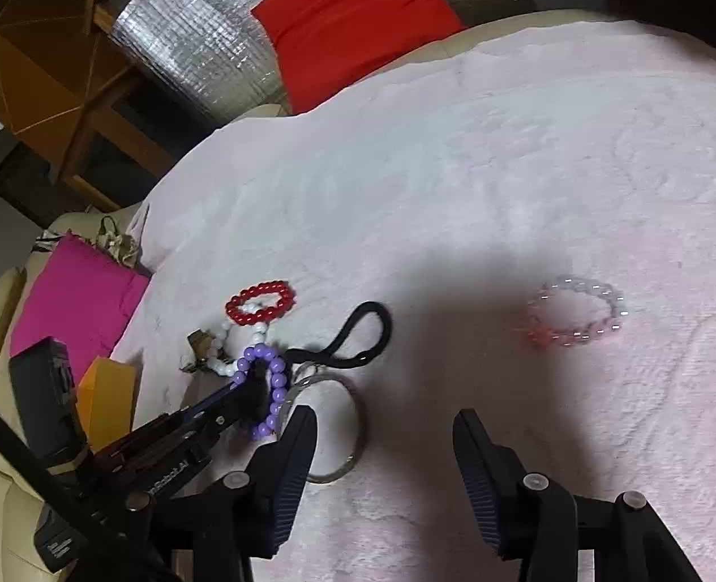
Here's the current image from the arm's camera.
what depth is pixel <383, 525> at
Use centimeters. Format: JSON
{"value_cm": 13.8}
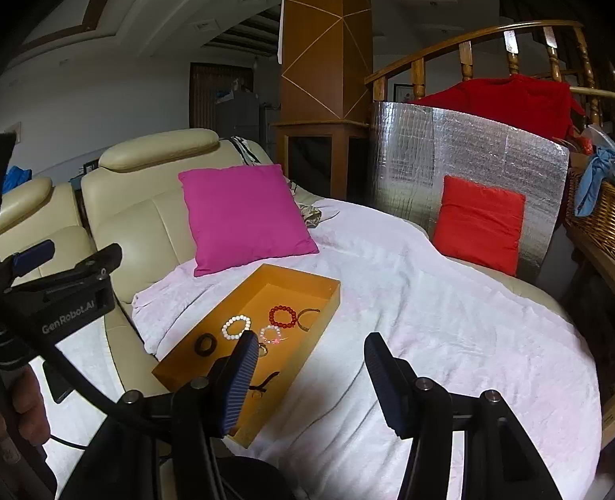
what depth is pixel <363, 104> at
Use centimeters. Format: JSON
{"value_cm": 112.3}
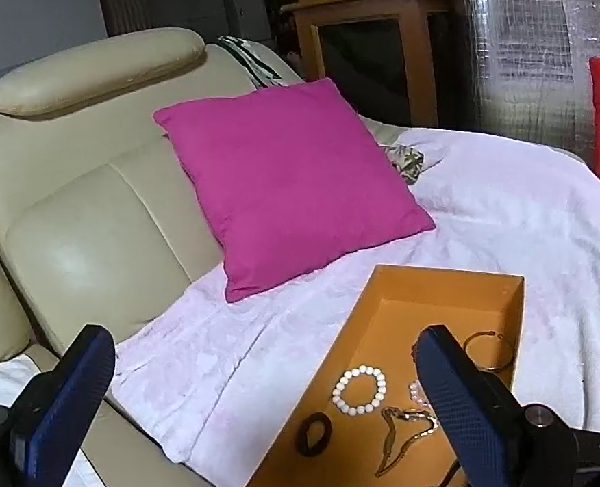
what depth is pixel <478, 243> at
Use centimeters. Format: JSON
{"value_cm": 66.8}
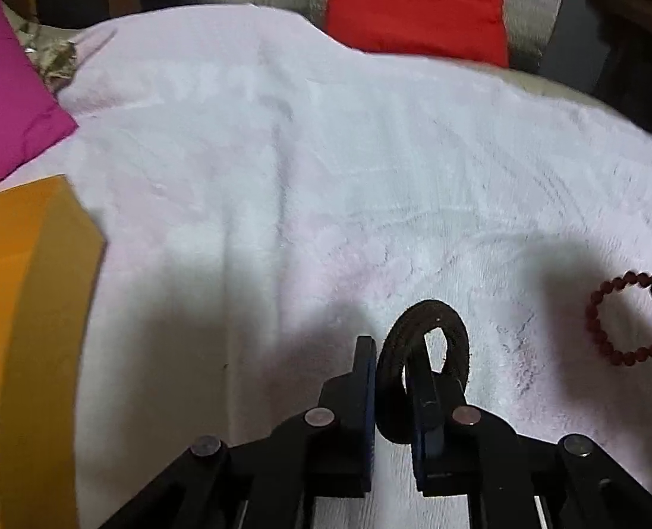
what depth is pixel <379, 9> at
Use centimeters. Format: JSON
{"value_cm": 60.1}
